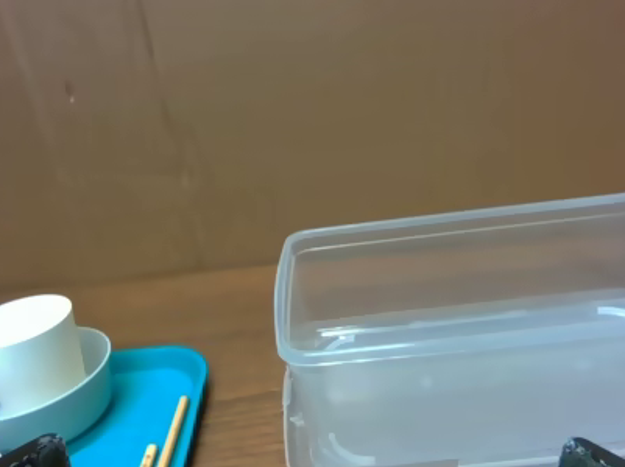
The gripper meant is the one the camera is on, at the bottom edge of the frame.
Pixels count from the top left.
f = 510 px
> How close are the fingertips to the white bowl at pixel column 63, row 417, distance-wise?
[a] 32 centimeters
[b] 114 centimeters
[c] 60 centimeters
[a] 32 centimeters
> Where does the cup sit laterally compared with the fingertips?
[a] 20 centimeters left
[b] 20 centimeters right
[a] 20 centimeters left
> How much approach distance remains between the fingertips and the cup?
[a] 88 centimeters
[b] 44 centimeters
[c] 11 centimeters
[d] 22 centimeters
[d] 22 centimeters
